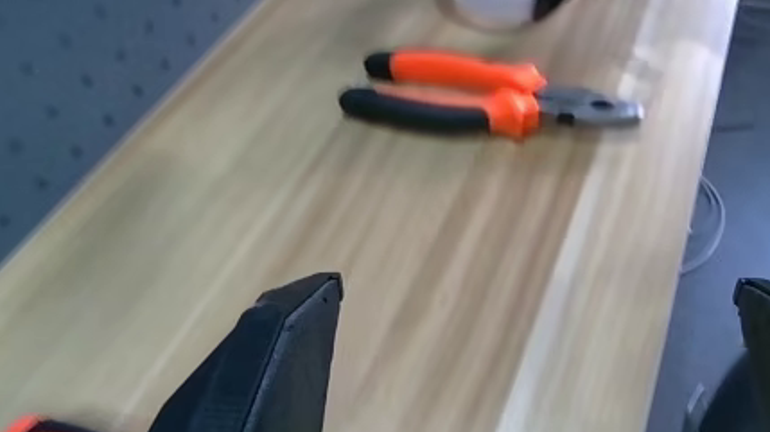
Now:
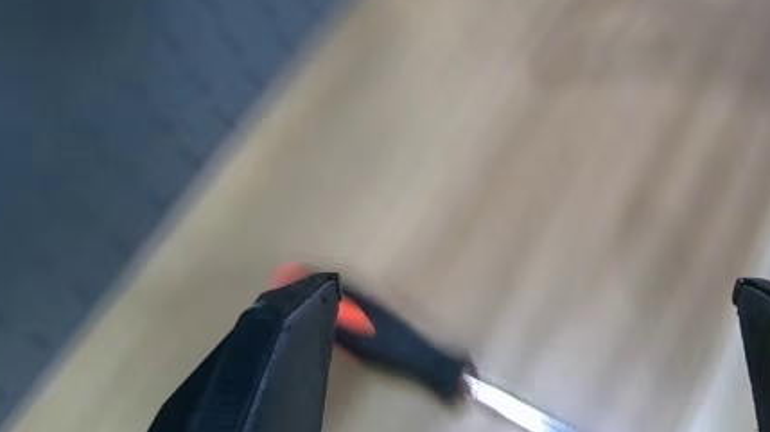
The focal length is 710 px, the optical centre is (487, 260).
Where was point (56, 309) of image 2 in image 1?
out of view
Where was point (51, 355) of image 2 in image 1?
out of view
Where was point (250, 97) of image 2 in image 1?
[3, 245]
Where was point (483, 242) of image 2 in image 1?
hidden
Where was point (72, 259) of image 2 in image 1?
out of view
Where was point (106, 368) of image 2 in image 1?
out of view
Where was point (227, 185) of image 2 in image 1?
out of view
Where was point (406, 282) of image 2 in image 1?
hidden
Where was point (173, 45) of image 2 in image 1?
out of view
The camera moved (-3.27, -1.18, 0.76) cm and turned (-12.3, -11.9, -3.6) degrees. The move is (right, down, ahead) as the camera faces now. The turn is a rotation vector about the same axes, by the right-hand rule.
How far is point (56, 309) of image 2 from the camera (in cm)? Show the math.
Match in image 1: out of view, so can't triangulate
Depth by eye ≈ 28.3 cm
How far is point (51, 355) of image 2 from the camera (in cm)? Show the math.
Match in image 1: out of view, so can't triangulate
Depth by eye ≈ 28.9 cm
